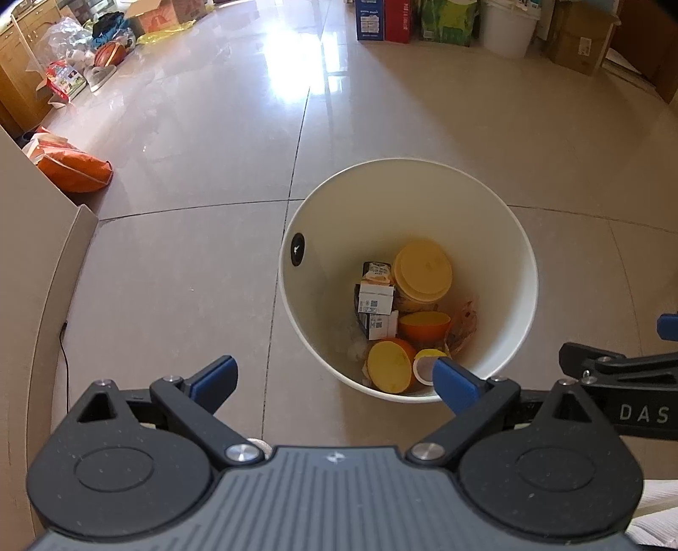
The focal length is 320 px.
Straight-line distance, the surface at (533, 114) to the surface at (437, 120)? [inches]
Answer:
14.3 inches.
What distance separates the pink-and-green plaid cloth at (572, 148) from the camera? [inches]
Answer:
No pink-and-green plaid cloth in this image.
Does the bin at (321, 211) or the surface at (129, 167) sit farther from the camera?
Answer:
The surface at (129, 167).
